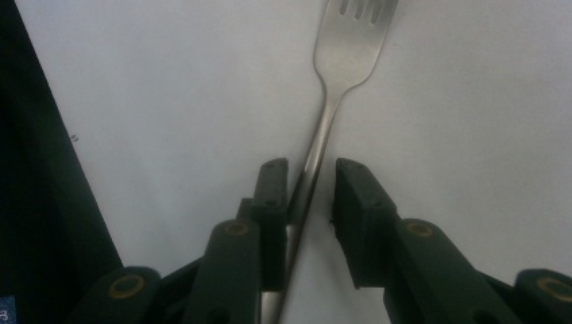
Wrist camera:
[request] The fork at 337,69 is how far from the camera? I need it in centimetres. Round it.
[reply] 11 centimetres
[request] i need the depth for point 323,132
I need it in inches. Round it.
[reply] 4 inches
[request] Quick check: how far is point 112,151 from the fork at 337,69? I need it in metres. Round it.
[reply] 0.09 metres
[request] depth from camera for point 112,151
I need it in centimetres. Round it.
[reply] 12 centimetres
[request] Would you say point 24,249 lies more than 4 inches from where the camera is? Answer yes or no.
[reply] Yes
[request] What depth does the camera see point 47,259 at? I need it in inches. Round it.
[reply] 6 inches
